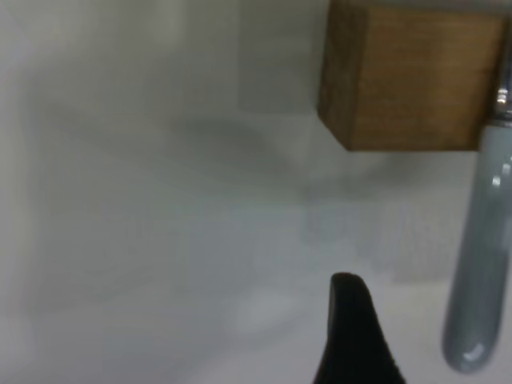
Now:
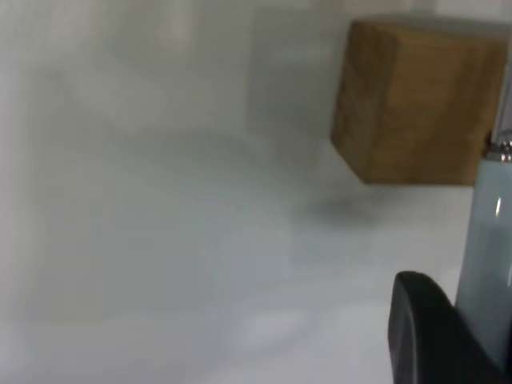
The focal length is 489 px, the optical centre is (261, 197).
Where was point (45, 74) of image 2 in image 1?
[48, 59]
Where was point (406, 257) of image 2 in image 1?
[400, 229]
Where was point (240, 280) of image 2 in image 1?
[241, 255]
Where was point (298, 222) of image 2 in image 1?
[295, 197]
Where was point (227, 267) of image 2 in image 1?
[228, 243]
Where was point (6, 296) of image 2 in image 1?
[18, 275]
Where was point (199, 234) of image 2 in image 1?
[200, 210]
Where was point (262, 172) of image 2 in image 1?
[258, 149]
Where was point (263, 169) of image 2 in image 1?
[259, 146]
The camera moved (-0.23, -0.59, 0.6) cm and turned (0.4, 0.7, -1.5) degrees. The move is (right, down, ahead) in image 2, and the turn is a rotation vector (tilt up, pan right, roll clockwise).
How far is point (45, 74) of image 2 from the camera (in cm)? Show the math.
Same point in image 1: (48, 59)
Lens distortion: small
With the camera's turn undone = (48, 59) rotated by (-0.4, -0.7, 1.5) degrees = (45, 56)
Parallax in y = 56 - 74 = -18 px
Pixels from centre = 56 - 197 = -141 px
Depth = (focal length * move down - pixels from centre * move ahead) / parallax = (489 * (-0.59) - (-141) * 0.6) / (-18) = (-288.51 - (-84.6)) / (-18) = -203.91 / (-18) = 11.3 cm
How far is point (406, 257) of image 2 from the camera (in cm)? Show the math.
Same point in image 1: (400, 229)
Lens distortion: small
With the camera's turn undone = (400, 229) rotated by (-0.4, -0.7, 1.5) degrees = (393, 236)
Parallax in y = 236 - 257 = -21 px
Pixels from centre = 236 - 197 = 39 px
Depth = (focal length * move down - pixels from centre * move ahead) / parallax = (489 * (-0.59) - 39 * 0.6) / (-21) = (-288.51 - 23.4) / (-21) = -311.91 / (-21) = 14.9 cm
